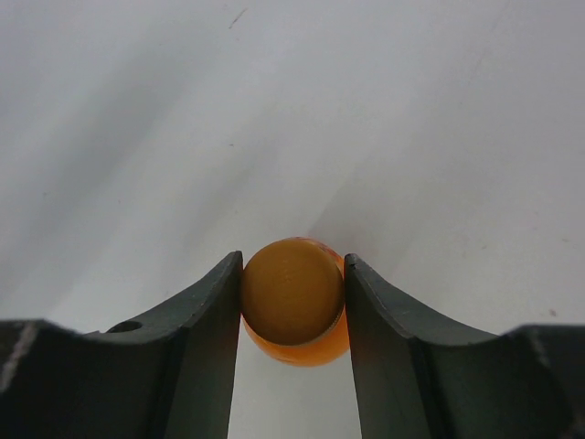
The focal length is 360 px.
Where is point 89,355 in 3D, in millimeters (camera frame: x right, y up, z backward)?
(-25, -16, -43)

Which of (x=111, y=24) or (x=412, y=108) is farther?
(x=111, y=24)

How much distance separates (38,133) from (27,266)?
11.8cm

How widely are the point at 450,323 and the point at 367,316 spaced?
0.97 inches

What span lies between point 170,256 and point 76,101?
6.79 inches

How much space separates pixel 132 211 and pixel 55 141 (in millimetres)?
103

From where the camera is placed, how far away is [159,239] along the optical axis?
276 mm

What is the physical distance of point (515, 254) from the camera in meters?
0.249

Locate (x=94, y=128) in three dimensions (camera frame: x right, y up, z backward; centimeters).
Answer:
(-17.5, 8.1, -30.7)

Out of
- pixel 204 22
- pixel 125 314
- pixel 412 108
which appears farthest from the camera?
pixel 204 22

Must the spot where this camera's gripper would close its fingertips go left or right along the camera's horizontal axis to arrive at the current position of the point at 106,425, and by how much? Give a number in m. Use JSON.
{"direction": "left", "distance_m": 0.025}

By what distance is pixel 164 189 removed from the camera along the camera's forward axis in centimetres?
28.6

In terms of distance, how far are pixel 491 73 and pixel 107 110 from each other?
0.325 metres

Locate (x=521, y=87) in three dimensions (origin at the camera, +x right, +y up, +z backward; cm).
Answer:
(17.9, 10.7, -28.2)

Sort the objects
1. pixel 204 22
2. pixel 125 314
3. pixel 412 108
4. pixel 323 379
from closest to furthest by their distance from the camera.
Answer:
pixel 323 379
pixel 125 314
pixel 412 108
pixel 204 22

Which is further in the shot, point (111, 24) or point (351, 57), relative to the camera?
point (111, 24)

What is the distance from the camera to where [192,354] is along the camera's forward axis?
76 millimetres

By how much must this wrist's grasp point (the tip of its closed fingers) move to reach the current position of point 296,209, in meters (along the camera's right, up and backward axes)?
(0.001, 0.026, -0.122)

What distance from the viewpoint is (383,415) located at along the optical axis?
3.26 inches

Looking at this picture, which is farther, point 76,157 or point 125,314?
point 76,157

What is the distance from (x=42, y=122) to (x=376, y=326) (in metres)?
0.351

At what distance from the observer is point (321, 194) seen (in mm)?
273

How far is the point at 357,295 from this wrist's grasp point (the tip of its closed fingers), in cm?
4.3

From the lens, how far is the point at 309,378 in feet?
0.791

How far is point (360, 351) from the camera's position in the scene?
0.110 metres

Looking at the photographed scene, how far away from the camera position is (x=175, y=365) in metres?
0.066

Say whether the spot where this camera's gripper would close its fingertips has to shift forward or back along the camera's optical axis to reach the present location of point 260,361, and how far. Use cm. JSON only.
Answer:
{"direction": "forward", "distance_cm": 9.7}
